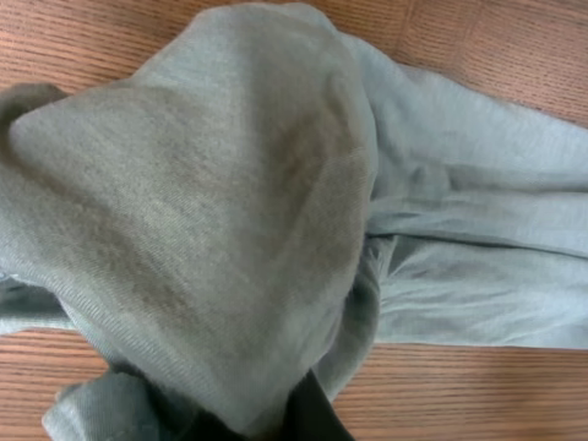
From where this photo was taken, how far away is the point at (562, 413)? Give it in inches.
About 16in from the camera.
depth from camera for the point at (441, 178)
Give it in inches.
It's 10in away.
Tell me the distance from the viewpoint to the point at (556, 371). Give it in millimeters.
Roughly 375mm.
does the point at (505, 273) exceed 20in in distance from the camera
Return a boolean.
False
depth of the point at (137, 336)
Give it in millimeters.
Roughly 67mm from the viewpoint.
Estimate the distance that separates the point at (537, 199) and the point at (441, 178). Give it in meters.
Approximately 0.08m.
